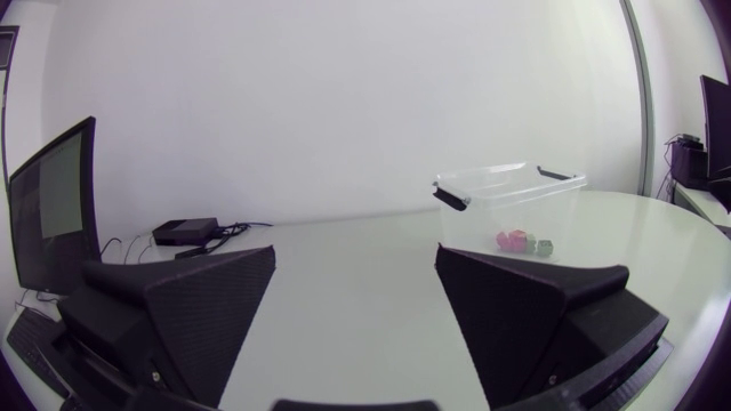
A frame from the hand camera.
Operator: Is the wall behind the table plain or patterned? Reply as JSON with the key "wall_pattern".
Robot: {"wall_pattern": "plain"}
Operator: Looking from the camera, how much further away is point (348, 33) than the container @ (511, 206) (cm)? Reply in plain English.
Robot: Approximately 37.3 cm.
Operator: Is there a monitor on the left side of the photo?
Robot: Yes, there is a black monitor on the left side.
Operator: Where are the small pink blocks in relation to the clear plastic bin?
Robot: The small pink blocks are inside the clear plastic bin.
